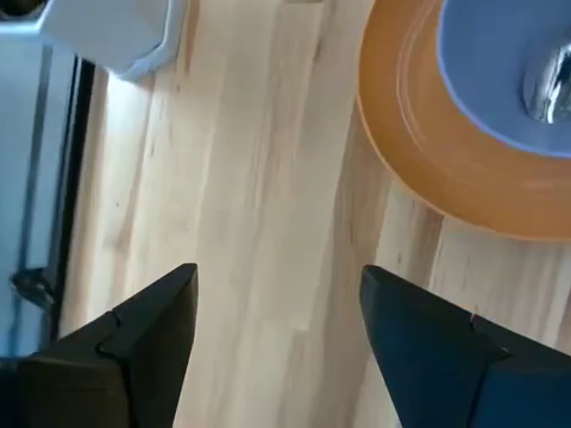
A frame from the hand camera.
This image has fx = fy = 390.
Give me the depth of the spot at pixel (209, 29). 389mm
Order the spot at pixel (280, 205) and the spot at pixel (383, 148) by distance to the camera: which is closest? the spot at pixel (383, 148)
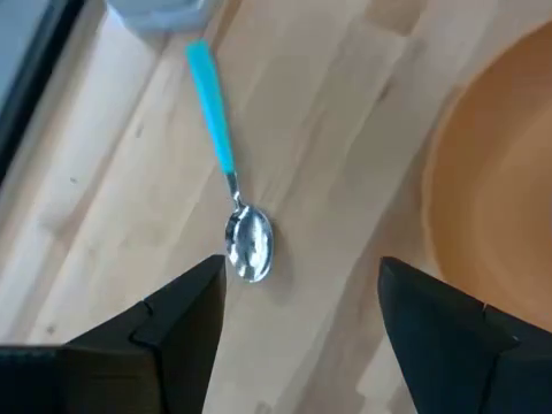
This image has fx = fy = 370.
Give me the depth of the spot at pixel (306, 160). 288mm
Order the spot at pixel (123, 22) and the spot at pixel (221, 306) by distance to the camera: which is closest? the spot at pixel (221, 306)
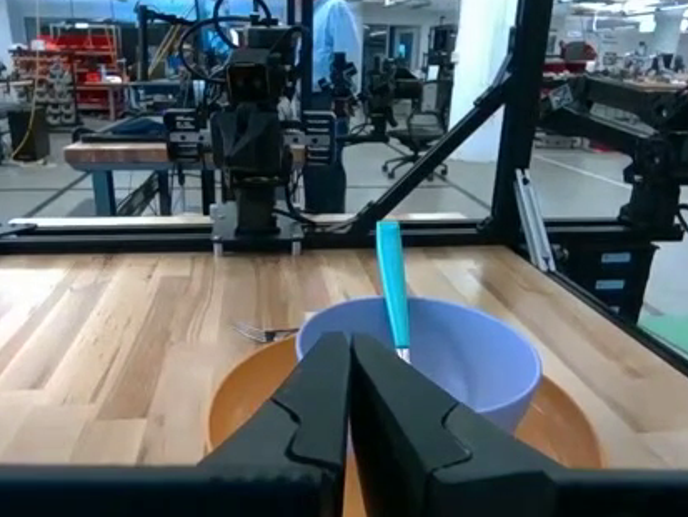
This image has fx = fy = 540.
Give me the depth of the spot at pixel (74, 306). 558mm
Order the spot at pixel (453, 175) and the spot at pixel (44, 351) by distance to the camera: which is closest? the spot at pixel (44, 351)
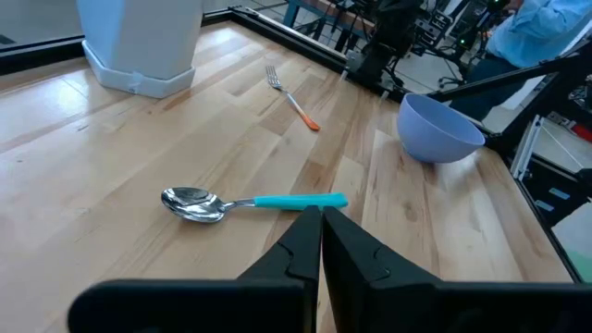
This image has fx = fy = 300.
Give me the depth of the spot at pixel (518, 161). 642mm
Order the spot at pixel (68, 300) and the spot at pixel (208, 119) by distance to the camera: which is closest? the spot at pixel (68, 300)
